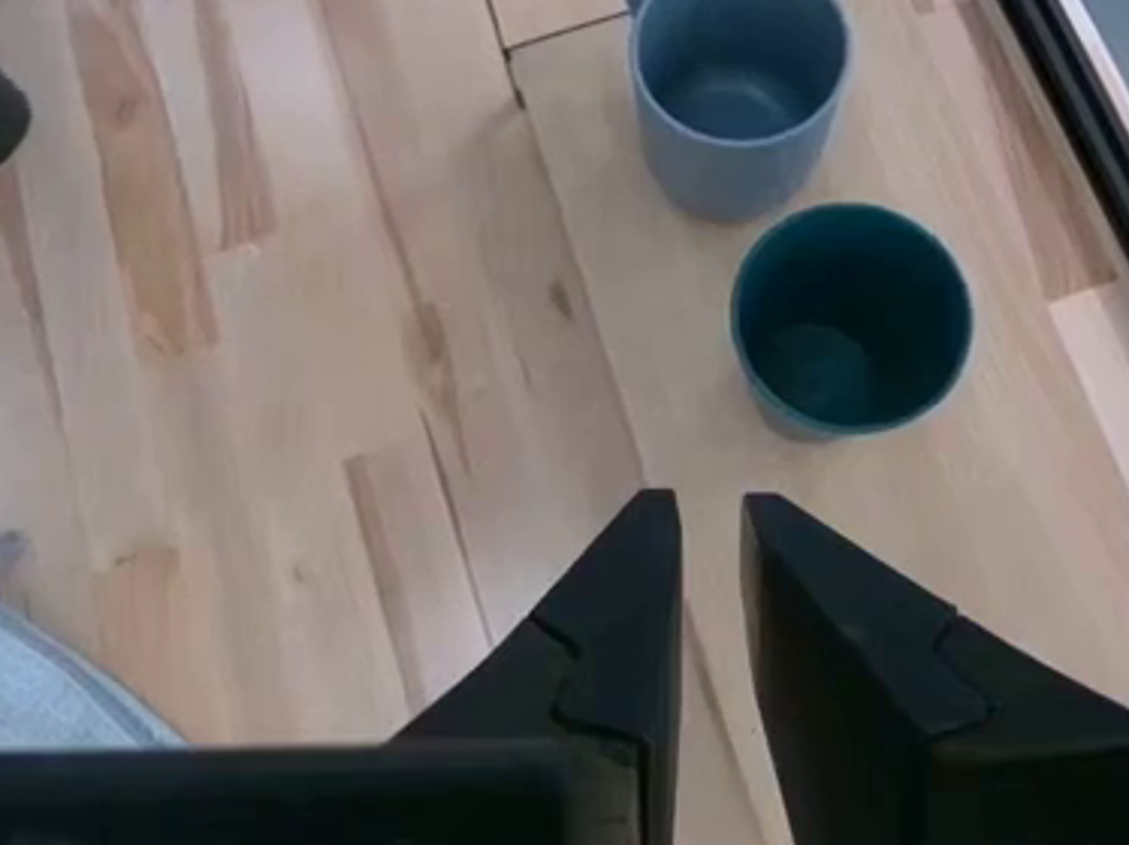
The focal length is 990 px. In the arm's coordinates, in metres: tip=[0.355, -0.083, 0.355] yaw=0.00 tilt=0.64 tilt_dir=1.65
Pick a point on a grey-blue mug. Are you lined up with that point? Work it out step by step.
Grey-blue mug: at (741, 31)
Spot straight below the gripper: (712, 617)
Error right in the picture ~ 0.017 m
Error up in the picture ~ 0.249 m
Picture right, in the arm's axes = (cos(yaw), sin(yaw)) = (cos(0.00), sin(0.00)) = (1.000, 0.000)
Picture up, in the arm's axes = (-sin(yaw), cos(yaw)) = (0.000, 1.000)
Move = error right * picture right + error up * picture up = 0.017 * (1.000, 0.000) + 0.249 * (0.000, 1.000) = (0.017, 0.249) m
New position = tip + move = (0.355, -0.083) + (0.017, 0.249) = (0.372, 0.166) m
Length of the move = sqrt(0.017**2 + 0.249**2) = 0.250 m
Lined up (within 0.02 m)? 0.250 >= 0.02, so no
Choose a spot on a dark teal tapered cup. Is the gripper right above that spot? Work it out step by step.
Dark teal tapered cup: at (846, 303)
Spot straight below the gripper: (712, 617)
Error right in the picture ~ 0.058 m
Error up in the picture ~ 0.127 m
Picture right, in the arm's axes = (cos(yaw), sin(yaw)) = (cos(0.00), sin(0.00)) = (1.000, 0.000)
Picture up, in the arm's axes = (-sin(yaw), cos(yaw)) = (0.000, 1.000)
Move = error right * picture right + error up * picture up = 0.058 * (1.000, 0.000) + 0.127 * (0.000, 1.000) = (0.058, 0.127) m
New position = tip + move = (0.355, -0.083) + (0.058, 0.127) = (0.413, 0.044) m
Length of the move = sqrt(0.058**2 + 0.127**2) = 0.140 m
Lined up (within 0.02 m)? 0.140 >= 0.02, so no
